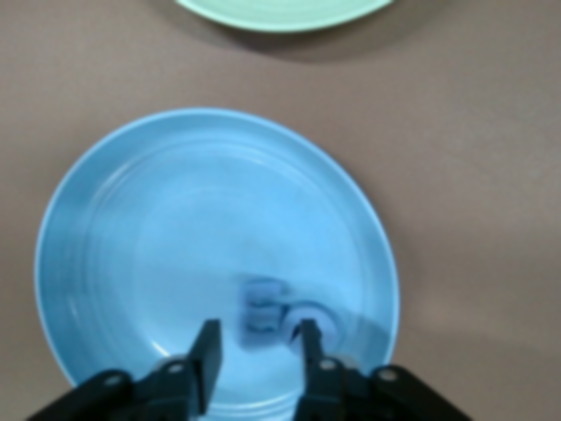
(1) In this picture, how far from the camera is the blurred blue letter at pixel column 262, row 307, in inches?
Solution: 7.9 inches
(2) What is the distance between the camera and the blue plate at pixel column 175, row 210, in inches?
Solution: 8.1 inches
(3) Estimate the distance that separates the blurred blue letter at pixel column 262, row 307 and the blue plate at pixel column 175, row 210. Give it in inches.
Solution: 3.1 inches
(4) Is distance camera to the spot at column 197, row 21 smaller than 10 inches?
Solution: yes
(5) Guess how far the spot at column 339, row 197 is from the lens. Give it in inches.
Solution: 7.2 inches
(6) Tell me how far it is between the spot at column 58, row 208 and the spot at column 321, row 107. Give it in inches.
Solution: 6.4 inches
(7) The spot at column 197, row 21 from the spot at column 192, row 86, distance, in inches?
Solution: 1.4 inches
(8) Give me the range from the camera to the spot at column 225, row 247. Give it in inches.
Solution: 8.1 inches
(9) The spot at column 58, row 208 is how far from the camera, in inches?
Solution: 7.6 inches
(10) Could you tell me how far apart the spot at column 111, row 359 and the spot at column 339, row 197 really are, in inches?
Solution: 6.9 inches
